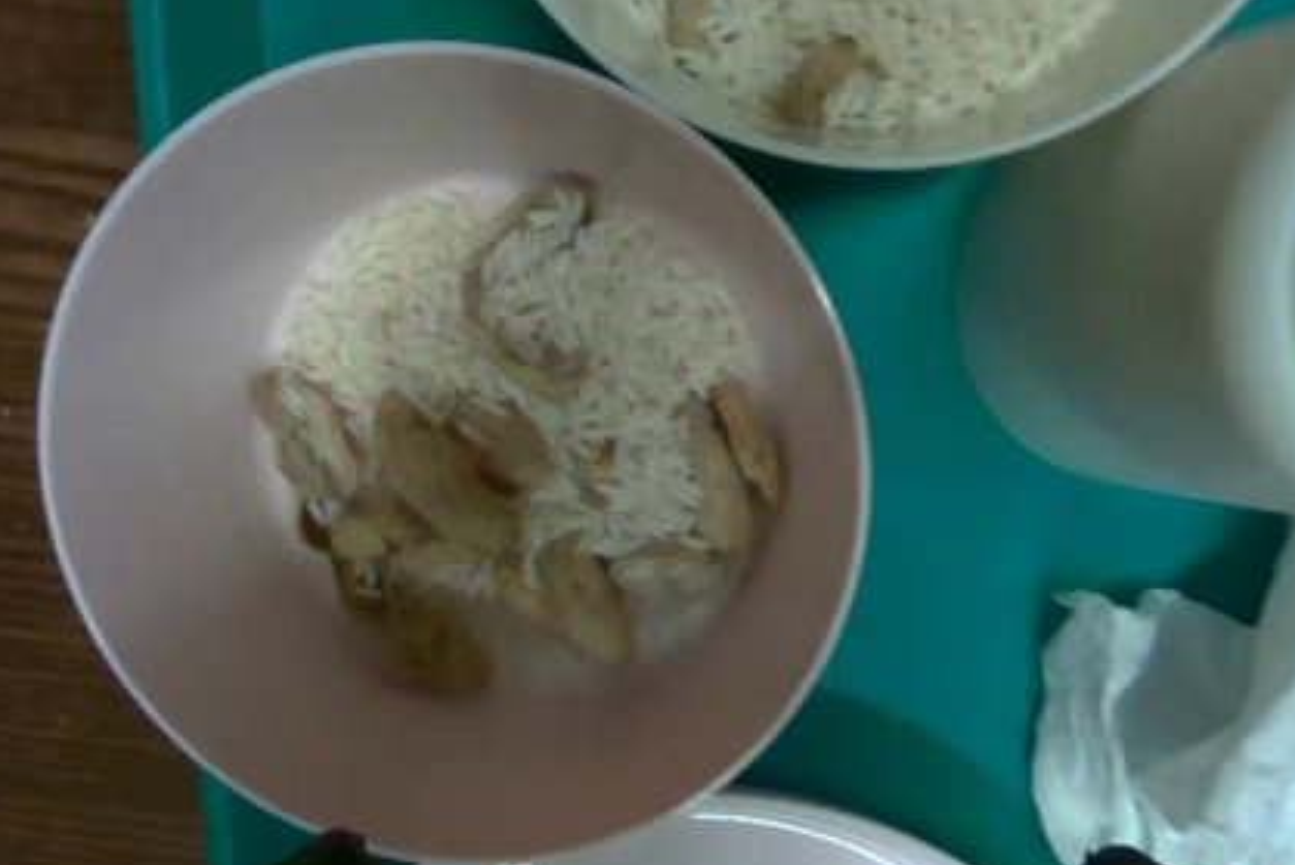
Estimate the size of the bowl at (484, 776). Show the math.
True size: about 11.8 cm
Opposite edges: (41, 451), (865, 451)
Size in the image = 865 - 41 = 824 px
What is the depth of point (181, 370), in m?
0.15
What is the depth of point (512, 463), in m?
0.17
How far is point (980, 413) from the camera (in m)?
0.19
